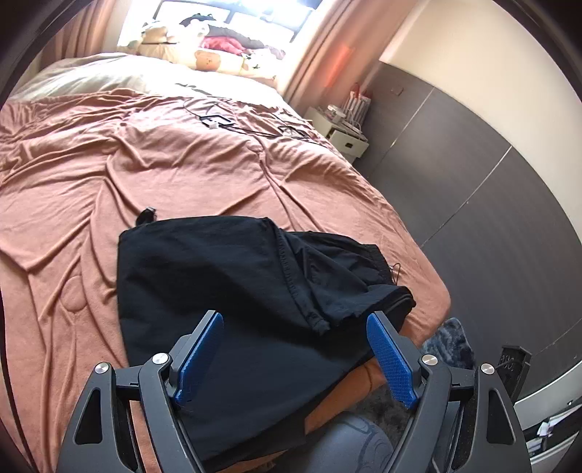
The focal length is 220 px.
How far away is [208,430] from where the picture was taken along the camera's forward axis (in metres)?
0.15

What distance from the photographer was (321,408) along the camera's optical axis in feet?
0.77

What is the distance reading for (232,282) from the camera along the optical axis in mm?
262

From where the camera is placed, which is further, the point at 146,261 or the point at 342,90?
the point at 342,90

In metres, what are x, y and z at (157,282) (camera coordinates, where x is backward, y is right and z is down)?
(-0.225, -0.156, 0.034)

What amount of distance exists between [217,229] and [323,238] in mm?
200

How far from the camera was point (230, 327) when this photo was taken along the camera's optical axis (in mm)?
249

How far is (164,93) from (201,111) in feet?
0.83

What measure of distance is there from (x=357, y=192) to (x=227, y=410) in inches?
25.99

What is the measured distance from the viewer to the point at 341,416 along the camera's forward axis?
0.814ft

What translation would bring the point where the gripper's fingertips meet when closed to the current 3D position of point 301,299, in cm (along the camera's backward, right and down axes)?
(-17.3, 1.4, 3.0)

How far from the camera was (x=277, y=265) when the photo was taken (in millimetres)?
323

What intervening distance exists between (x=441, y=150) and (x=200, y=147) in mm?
1424

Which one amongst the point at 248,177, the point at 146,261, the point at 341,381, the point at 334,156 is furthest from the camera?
the point at 334,156

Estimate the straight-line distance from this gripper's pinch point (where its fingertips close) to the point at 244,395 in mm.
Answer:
145

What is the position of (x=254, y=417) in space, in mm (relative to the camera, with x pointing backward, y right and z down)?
(-182, -38, 168)

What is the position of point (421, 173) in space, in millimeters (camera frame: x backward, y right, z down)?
(-1265, 875, -534)

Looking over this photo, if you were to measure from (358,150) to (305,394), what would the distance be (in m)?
1.70

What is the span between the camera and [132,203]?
295 millimetres

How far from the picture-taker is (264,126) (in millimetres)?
649

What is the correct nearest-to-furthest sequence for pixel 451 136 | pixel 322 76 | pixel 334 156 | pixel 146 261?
pixel 146 261 < pixel 334 156 < pixel 451 136 < pixel 322 76

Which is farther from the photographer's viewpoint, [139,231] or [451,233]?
[451,233]

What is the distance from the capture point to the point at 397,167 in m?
1.41

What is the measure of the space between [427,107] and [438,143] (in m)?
0.30

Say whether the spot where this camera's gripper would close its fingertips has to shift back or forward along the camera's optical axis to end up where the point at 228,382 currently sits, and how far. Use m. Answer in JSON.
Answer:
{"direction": "forward", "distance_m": 0.075}

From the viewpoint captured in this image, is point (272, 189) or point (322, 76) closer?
point (272, 189)

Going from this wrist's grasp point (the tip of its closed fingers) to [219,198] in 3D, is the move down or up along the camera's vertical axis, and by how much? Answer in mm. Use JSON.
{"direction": "up", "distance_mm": 136}
